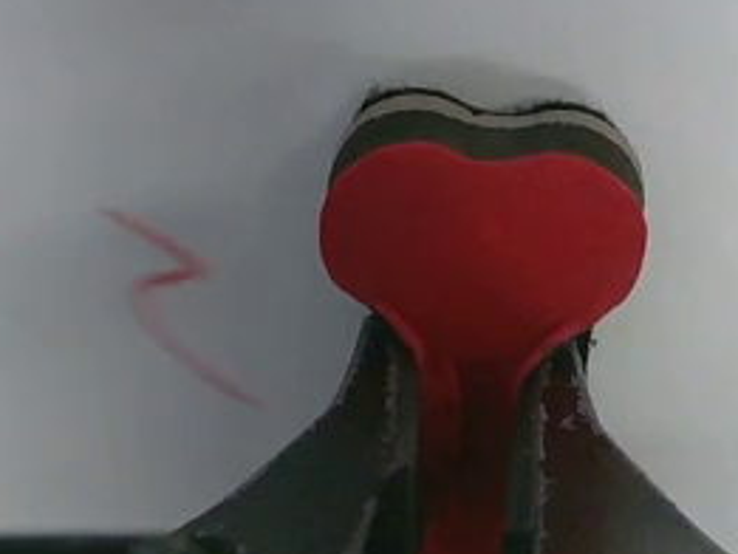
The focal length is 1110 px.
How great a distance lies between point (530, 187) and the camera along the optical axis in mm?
120

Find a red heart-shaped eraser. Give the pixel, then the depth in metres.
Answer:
[487, 244], 0.122 metres

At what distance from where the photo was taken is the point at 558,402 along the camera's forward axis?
115 mm

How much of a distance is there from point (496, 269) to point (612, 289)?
0.044 ft

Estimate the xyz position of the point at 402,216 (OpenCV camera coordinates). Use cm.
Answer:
(0.4, -0.7, 12.2)

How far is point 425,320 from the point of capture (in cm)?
12.5

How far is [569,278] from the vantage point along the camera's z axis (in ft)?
0.400

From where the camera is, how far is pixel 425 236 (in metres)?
0.122

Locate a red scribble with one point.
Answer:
(185,275)

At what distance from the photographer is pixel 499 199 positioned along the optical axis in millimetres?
120

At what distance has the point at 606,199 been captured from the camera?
0.120 metres

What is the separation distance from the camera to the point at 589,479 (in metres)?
0.095

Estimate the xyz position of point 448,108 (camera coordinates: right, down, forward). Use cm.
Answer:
(1.0, -2.0, 13.3)
